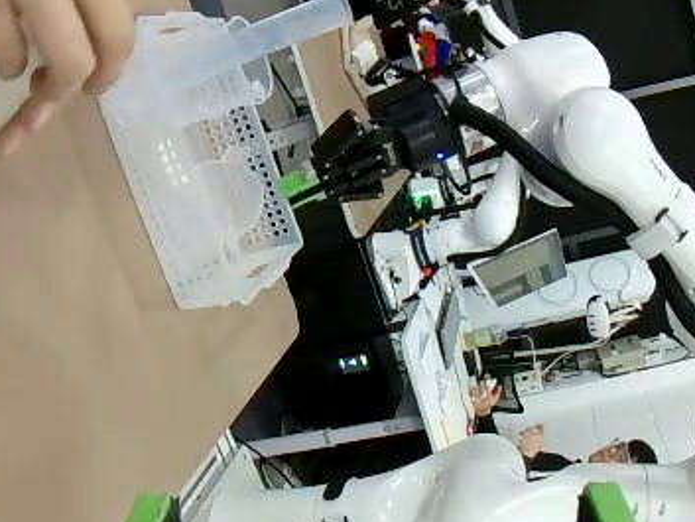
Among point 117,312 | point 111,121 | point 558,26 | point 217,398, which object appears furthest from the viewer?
point 558,26

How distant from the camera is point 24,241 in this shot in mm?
503

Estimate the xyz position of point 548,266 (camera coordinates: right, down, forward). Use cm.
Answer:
(77.0, 1.8, 266.6)

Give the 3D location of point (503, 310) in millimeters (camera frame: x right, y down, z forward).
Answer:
(633, 198, 2853)

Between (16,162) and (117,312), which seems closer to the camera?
(16,162)

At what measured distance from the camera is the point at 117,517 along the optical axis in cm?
51.4

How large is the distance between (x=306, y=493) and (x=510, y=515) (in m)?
0.27

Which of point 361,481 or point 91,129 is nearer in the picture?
point 91,129

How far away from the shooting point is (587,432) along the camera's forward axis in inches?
158.14

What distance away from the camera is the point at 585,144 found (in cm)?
58.9

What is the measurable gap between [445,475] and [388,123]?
0.41m

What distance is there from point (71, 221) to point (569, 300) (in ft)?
8.27

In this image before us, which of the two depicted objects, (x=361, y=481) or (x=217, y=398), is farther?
(x=361, y=481)

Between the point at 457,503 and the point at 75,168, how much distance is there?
513mm

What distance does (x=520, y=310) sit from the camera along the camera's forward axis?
285.2cm

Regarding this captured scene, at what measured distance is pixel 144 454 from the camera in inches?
22.63

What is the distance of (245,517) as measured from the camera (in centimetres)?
85.0

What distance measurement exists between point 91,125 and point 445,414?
1.69 meters

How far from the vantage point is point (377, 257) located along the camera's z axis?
6.279 ft

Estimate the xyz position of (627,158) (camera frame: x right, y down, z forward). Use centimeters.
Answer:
(24.1, -9.1, 58.2)

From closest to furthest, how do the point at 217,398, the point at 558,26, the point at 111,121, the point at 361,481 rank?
1. the point at 111,121
2. the point at 217,398
3. the point at 361,481
4. the point at 558,26

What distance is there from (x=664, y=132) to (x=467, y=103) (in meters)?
4.29

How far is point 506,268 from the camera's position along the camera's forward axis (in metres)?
2.69
